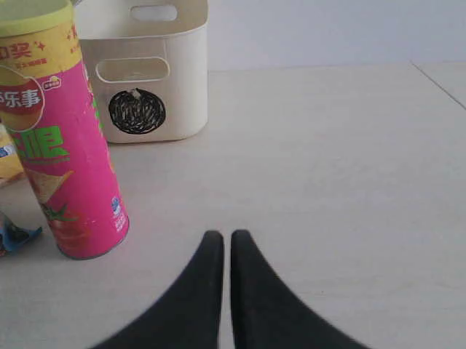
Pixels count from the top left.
Looking down the gripper's axis, the fingertips are behind the circle bin at pixel (186, 79) by 0.33 m.
For the fingertips to be even with the pink tube at pixel (65, 160), the arm must advance 0.15 m.
Lining my fingers up with the circle bin at pixel (186, 79) takes a sideways move of 0.05 m left.
Measured sideways from the fingers, the position of the pink tube at pixel (65, 160) is 0.12 m left.
